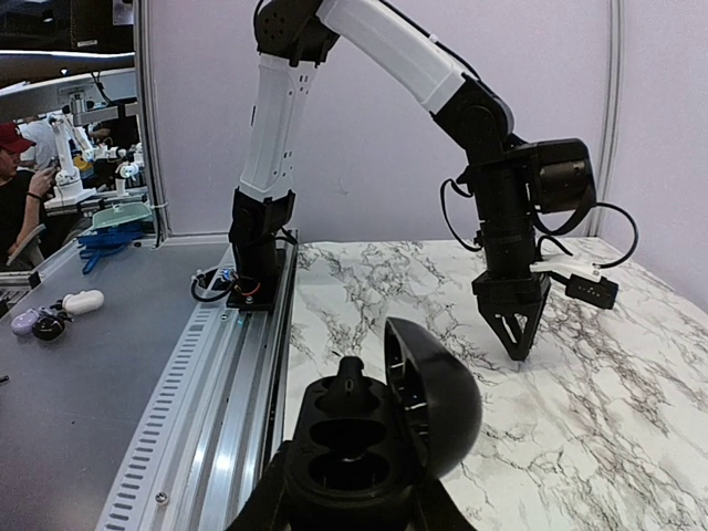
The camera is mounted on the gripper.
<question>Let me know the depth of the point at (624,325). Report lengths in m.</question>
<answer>0.452 m</answer>
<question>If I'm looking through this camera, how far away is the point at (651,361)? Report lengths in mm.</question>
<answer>373 mm</answer>
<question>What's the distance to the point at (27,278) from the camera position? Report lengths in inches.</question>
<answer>21.8 in</answer>
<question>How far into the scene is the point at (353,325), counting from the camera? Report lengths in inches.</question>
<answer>19.0 in</answer>
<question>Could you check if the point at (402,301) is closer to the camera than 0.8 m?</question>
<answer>Yes</answer>
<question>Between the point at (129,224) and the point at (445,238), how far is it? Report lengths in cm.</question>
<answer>71.2 cm</answer>
